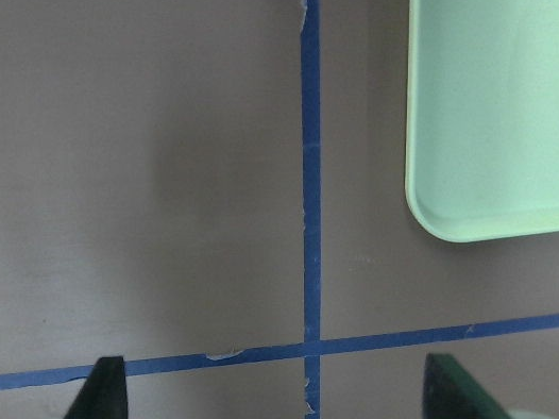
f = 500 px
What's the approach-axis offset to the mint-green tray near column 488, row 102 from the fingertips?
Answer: The gripper's remaining advance to be level with the mint-green tray near column 488, row 102 is 128 millimetres.
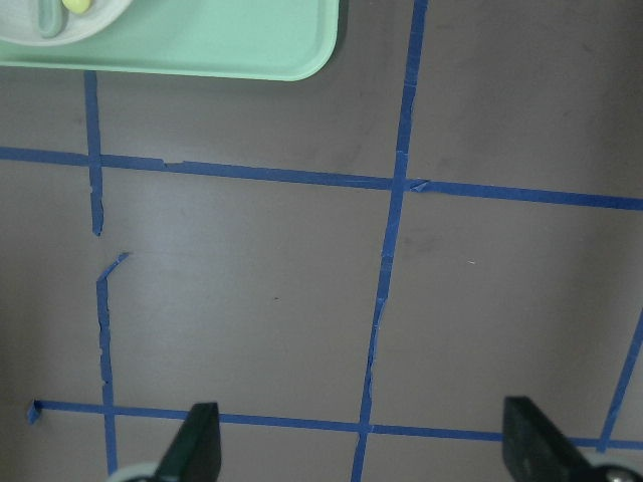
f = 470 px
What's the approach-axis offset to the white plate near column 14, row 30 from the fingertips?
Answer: The gripper's remaining advance to be level with the white plate near column 14, row 30 is 198 millimetres.
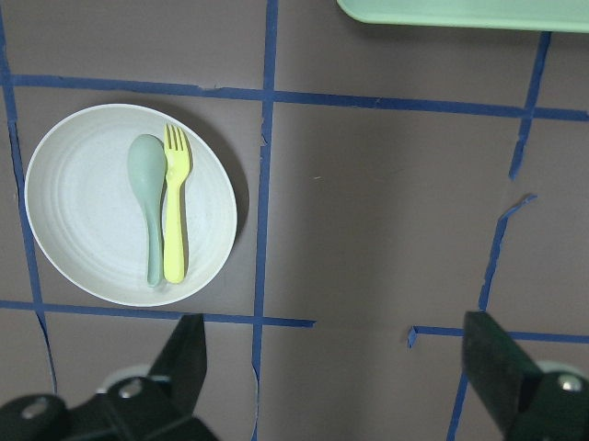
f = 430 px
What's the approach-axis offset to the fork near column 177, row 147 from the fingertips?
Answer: The gripper's remaining advance to be level with the fork near column 177, row 147 is 251 millimetres.
